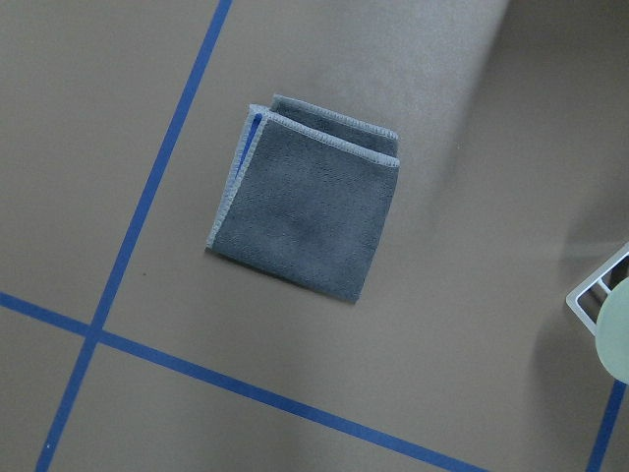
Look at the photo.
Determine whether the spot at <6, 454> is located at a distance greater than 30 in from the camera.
No.
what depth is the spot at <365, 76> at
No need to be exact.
37 cm.
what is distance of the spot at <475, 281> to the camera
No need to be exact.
36 cm.
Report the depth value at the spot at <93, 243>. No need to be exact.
36 cm.
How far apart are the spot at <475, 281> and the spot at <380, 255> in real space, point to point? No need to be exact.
8 cm.
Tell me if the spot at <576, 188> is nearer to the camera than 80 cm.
Yes.
